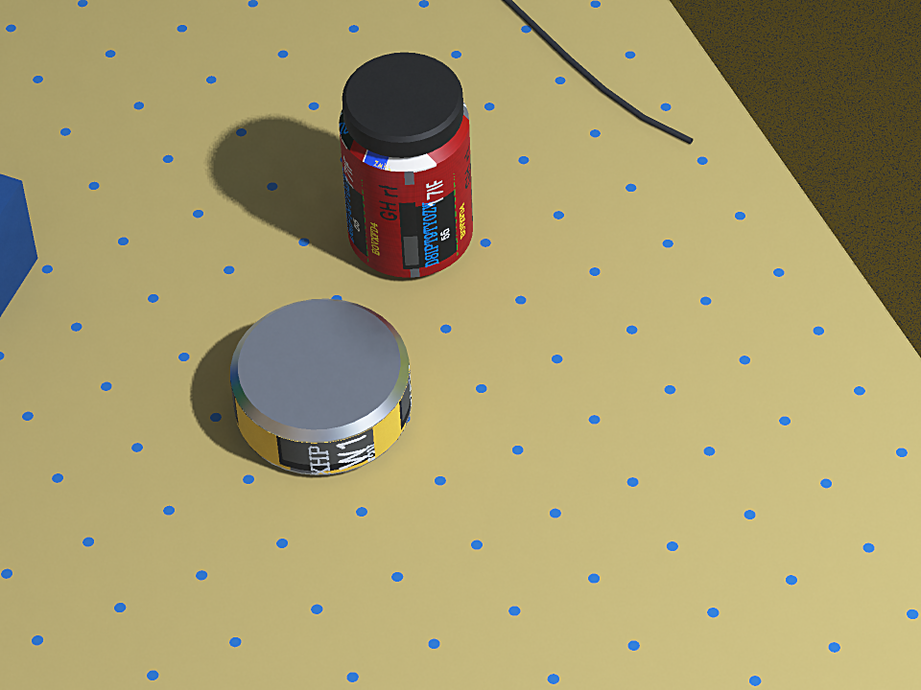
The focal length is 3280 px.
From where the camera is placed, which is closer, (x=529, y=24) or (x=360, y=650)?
(x=360, y=650)

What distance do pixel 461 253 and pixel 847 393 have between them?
203 mm

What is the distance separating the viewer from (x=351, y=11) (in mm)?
1736

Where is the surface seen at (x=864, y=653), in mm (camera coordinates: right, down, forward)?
(183, 140, 1485)

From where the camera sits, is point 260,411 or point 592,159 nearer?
point 260,411

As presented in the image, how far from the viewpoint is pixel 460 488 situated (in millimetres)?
1546

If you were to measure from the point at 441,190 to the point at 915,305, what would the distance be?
107.5 centimetres

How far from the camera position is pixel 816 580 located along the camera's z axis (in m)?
1.509

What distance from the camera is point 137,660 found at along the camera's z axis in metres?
1.493

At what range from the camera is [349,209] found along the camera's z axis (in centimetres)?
160.4

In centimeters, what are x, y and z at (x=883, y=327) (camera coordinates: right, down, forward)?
(20.6, -0.9, 159.8)

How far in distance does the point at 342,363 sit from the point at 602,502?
139 mm

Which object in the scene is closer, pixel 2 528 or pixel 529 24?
pixel 2 528

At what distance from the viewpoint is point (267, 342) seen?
1558 mm

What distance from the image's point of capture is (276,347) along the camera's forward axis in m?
1.556

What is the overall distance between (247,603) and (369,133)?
0.228 m

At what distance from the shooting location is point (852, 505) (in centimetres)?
153.4

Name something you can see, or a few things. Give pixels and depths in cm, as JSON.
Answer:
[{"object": "jar", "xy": [406, 165], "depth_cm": 155.3}]
